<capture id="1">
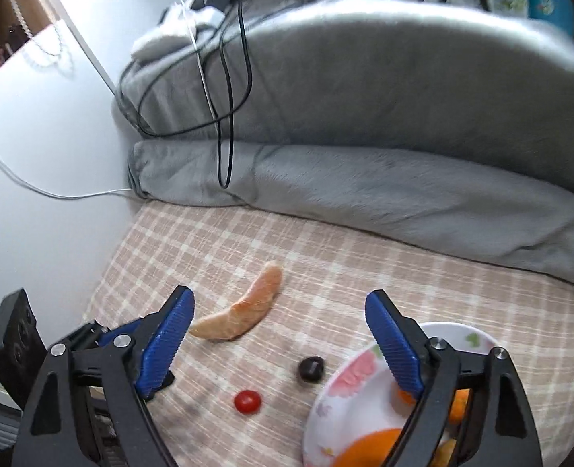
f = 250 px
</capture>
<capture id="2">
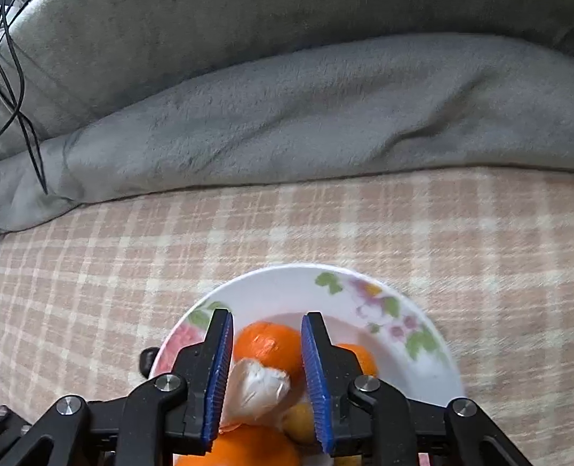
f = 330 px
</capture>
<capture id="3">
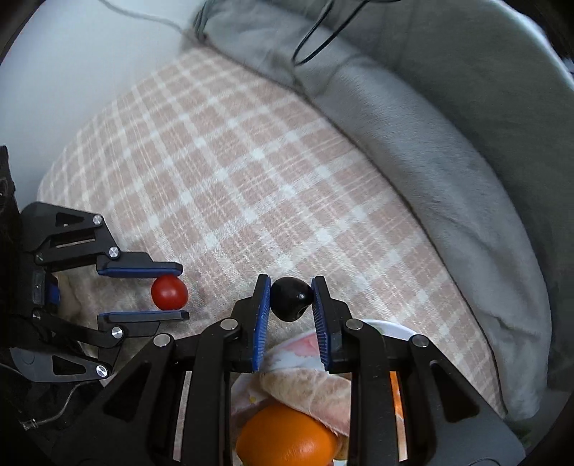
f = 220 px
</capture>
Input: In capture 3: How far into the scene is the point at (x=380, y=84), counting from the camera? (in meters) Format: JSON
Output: {"estimate_m": 0.151}
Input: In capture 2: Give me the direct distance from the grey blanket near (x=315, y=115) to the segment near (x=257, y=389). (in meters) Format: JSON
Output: {"estimate_m": 0.171}
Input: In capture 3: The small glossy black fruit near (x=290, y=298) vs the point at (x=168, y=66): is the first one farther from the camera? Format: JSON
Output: {"estimate": false}
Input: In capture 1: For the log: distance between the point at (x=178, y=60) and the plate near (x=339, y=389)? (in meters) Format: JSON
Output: {"estimate_m": 0.360}
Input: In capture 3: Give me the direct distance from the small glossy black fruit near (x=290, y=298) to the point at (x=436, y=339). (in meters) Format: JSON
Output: {"estimate_m": 0.162}
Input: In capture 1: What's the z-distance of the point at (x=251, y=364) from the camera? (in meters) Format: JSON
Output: {"estimate_m": 0.214}
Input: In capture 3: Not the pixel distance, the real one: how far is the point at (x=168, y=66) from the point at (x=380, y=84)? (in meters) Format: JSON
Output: {"estimate_m": 0.313}
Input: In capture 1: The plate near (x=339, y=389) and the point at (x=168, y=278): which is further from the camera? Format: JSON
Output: {"estimate": "point at (x=168, y=278)"}
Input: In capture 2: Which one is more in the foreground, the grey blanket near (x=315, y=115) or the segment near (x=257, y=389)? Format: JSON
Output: {"estimate": "segment"}
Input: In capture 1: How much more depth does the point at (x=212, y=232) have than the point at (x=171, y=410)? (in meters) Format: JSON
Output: {"estimate_m": 0.119}
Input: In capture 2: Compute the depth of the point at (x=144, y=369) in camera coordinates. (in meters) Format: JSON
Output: {"estimate_m": 0.196}
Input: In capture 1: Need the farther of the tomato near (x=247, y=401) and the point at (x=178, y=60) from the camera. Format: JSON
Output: {"estimate": "point at (x=178, y=60)"}
